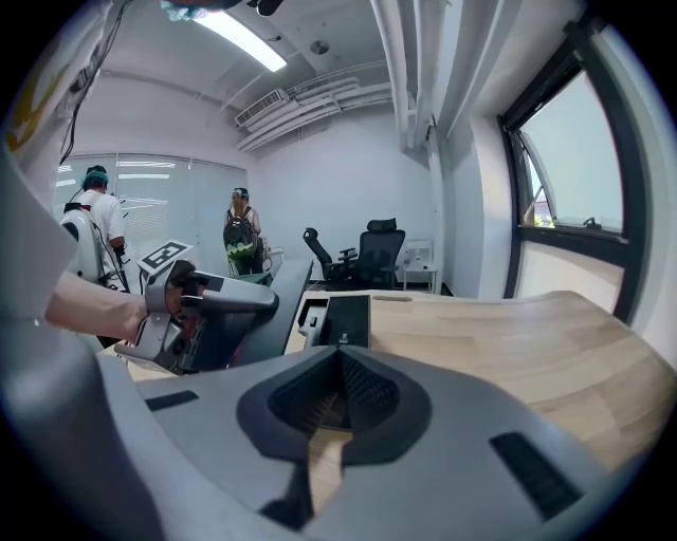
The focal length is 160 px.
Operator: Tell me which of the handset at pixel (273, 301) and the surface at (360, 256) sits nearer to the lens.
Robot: It looks like the handset at pixel (273, 301) is nearer.
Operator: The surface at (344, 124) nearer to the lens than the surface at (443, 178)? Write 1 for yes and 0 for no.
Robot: 0
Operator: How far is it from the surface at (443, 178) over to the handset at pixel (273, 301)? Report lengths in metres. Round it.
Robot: 2.1 metres or so.
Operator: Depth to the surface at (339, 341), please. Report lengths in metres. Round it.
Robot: That's 0.2 metres.
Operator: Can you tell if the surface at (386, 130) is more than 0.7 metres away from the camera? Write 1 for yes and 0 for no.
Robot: 1
